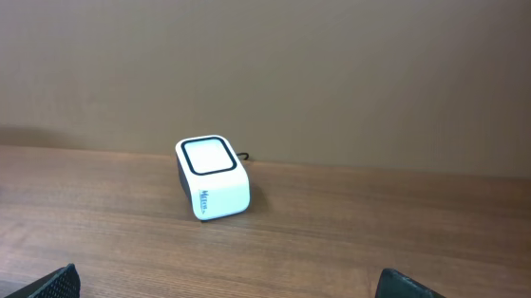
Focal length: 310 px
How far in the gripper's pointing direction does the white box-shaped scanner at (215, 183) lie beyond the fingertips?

12.5 in

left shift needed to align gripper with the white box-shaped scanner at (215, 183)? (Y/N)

Y

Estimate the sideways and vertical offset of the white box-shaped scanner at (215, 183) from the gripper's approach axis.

0.8 in to the left, 5.0 in down

